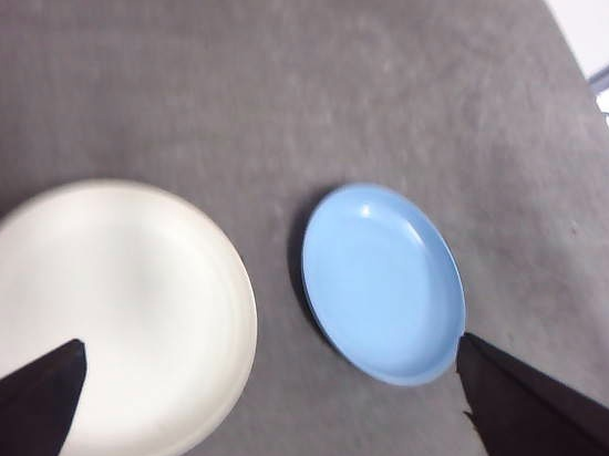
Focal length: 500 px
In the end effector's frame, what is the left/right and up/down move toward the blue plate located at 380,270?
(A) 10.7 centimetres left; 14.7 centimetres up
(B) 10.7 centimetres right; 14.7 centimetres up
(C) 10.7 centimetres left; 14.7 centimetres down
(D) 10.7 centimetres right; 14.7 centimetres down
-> (D) 10.7 centimetres right; 14.7 centimetres down
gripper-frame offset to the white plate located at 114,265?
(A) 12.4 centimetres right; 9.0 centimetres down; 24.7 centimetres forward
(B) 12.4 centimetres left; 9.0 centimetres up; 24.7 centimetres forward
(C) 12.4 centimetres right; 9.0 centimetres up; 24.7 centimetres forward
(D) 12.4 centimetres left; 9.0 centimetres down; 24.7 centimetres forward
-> (D) 12.4 centimetres left; 9.0 centimetres down; 24.7 centimetres forward
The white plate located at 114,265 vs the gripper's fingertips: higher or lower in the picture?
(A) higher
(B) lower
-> (A) higher
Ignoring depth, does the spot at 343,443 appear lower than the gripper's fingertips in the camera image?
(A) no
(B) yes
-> (B) yes
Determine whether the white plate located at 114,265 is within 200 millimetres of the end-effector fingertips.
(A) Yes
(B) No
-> (B) No
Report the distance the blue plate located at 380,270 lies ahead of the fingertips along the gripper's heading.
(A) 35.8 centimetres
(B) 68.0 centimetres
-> (A) 35.8 centimetres
